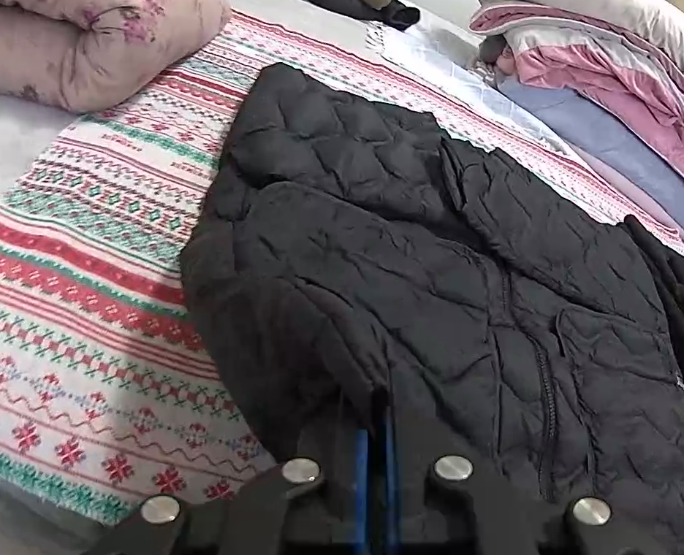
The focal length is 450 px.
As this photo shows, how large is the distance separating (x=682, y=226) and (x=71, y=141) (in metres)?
1.271

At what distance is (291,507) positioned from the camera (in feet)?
0.230

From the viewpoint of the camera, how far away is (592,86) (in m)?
0.816

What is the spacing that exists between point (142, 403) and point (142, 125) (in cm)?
24.9

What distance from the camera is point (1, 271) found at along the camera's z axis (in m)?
0.210

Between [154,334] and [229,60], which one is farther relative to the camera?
[229,60]

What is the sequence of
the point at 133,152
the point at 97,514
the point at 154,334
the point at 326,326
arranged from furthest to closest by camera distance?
the point at 133,152 → the point at 154,334 → the point at 97,514 → the point at 326,326

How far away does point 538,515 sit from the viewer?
0.214ft

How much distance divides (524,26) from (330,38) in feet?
1.436

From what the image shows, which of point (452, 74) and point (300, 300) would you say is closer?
point (300, 300)

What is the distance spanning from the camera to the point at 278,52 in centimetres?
56.5

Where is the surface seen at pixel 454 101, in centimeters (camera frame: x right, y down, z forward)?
(20.8, -33.4, 77.8)

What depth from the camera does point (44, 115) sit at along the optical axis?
0.301m

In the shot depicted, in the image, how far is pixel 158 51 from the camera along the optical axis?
13.39 inches

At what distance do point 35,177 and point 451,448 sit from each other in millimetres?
320

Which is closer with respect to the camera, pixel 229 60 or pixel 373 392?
pixel 373 392

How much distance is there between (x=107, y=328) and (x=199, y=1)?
36.0cm

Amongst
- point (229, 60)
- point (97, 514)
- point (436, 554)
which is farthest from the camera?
point (229, 60)

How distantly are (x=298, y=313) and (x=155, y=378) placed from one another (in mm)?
137

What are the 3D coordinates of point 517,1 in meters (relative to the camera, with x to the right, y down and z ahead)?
(0.379, -0.621, 0.800)

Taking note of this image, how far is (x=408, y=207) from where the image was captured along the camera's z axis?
0.288 metres

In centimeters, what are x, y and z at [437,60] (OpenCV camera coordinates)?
(20.3, -47.7, 88.2)

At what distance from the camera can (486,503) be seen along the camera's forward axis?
0.066 meters
